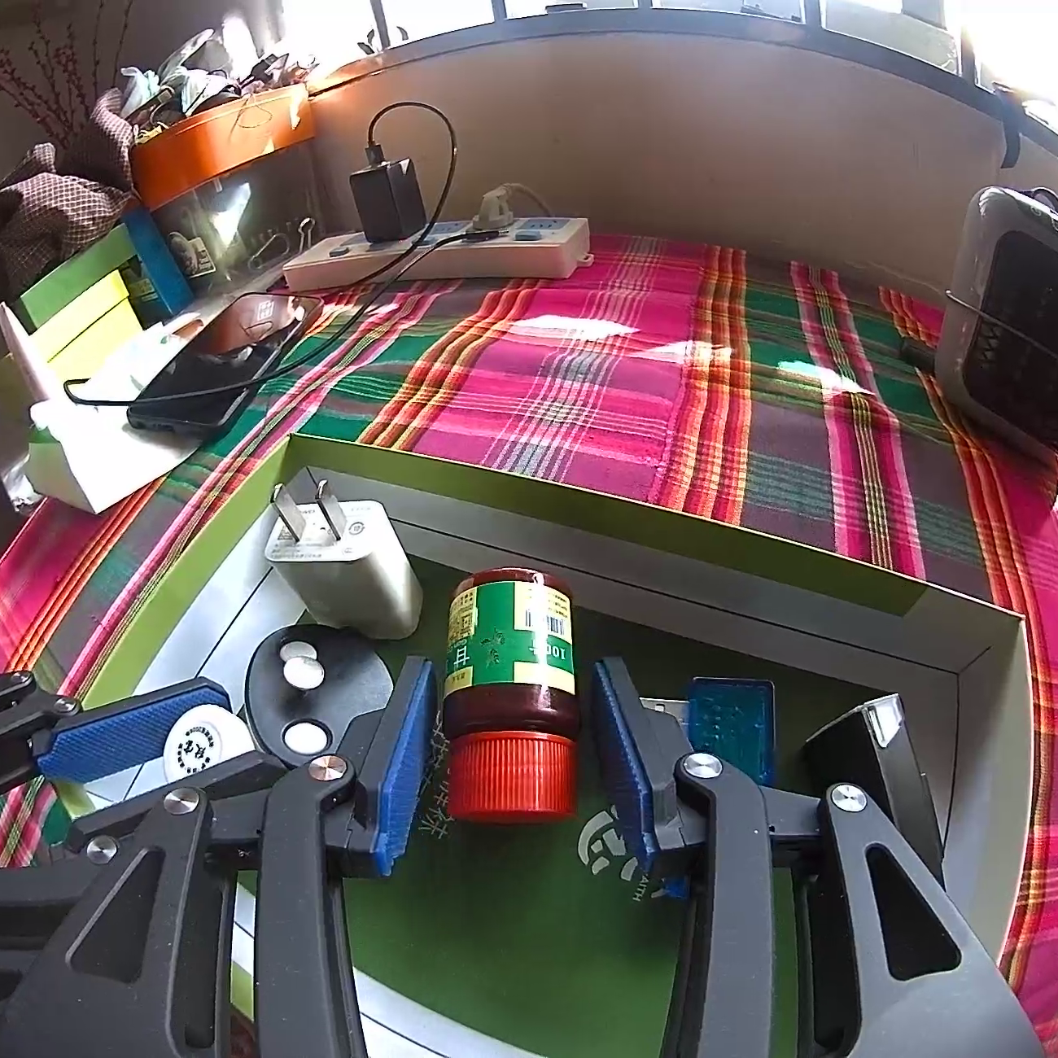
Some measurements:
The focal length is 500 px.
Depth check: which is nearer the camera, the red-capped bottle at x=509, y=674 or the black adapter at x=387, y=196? Should be the red-capped bottle.
